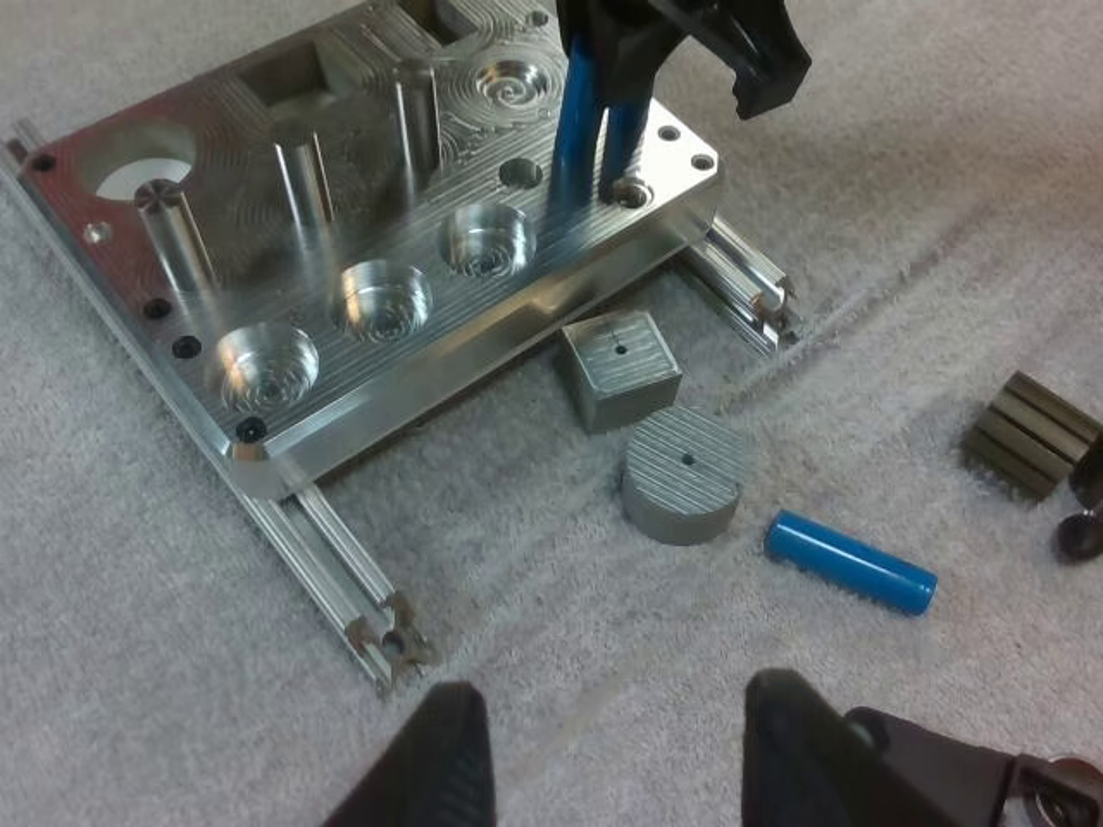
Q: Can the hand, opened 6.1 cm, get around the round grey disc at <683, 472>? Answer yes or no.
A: yes
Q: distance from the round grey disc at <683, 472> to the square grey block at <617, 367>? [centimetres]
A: roughly 5.3 cm
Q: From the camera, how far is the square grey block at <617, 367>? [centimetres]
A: Close to 41.8 cm.
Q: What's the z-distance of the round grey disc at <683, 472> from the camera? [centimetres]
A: Depth: 39.5 cm.
